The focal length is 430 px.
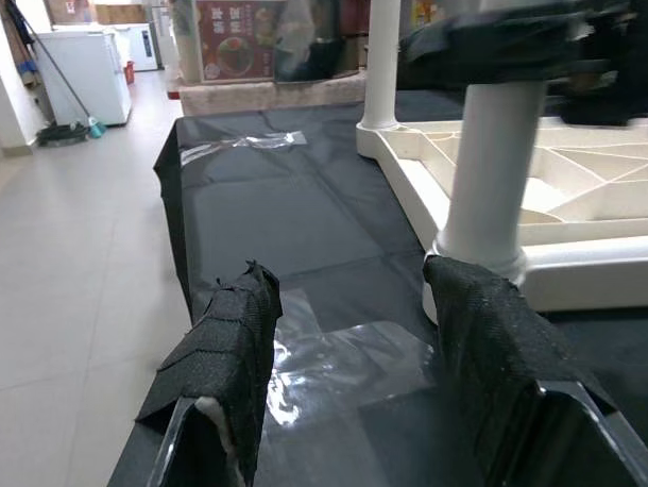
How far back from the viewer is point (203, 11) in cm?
101.7

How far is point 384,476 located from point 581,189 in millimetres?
303

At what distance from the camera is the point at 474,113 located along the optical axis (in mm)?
197

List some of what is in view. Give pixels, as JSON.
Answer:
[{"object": "clear plastic wrapper", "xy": [343, 368]}]

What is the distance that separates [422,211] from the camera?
0.336m

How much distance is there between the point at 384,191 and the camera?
16.95 inches

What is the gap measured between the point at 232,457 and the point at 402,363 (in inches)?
6.73

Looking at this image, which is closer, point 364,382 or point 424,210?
point 364,382

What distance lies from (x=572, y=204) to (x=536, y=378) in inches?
11.49

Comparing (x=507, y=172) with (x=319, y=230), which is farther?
(x=319, y=230)

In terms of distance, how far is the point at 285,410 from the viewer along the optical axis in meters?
0.201

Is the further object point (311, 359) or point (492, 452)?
point (311, 359)

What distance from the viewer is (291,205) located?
1.334 feet

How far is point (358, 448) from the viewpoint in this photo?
0.183 metres

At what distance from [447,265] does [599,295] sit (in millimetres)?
200

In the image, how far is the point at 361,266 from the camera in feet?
1.013

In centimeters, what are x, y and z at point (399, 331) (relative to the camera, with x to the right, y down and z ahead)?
(4.3, 5.0, 24.7)

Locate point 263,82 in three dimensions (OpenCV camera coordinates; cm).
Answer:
(-15.5, -41.6, 111.4)
